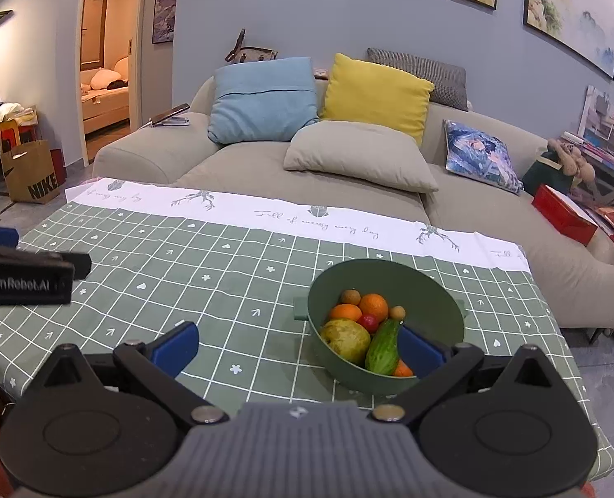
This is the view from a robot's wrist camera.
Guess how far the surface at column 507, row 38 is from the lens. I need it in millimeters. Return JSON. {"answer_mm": 1064}
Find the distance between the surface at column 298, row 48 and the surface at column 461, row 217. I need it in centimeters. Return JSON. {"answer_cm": 113.3}
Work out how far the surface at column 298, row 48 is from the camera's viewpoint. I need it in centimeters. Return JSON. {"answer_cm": 129.1}
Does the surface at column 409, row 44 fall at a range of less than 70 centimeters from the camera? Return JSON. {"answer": false}
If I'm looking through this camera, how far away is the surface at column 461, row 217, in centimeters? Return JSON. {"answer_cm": 78.8}
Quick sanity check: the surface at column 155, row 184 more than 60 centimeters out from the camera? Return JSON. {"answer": true}
